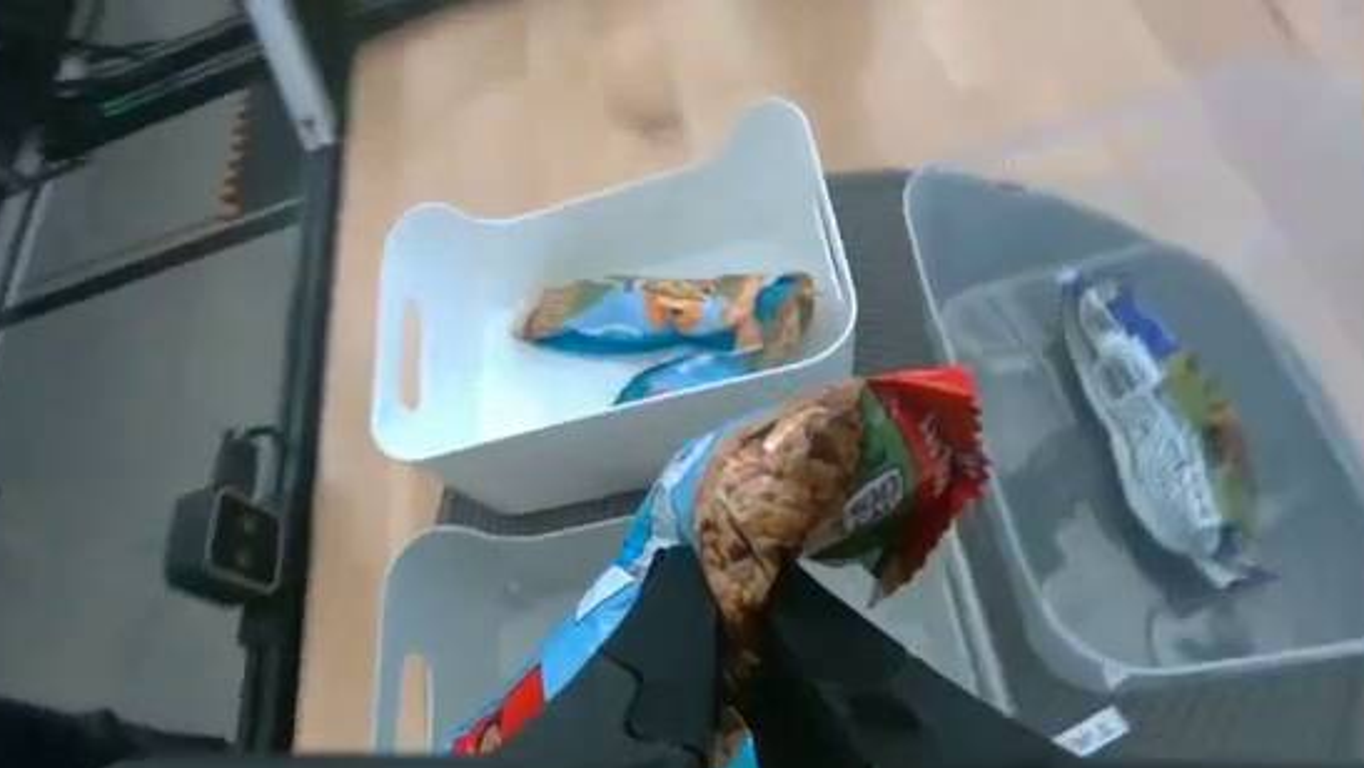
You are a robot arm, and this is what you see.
Q1. Actual length of the silver bar, please.
A1. Approximately 4.8 inches

Q2. Give the depth of the silver bar relative to the camera.
A2. Approximately 11.5 inches

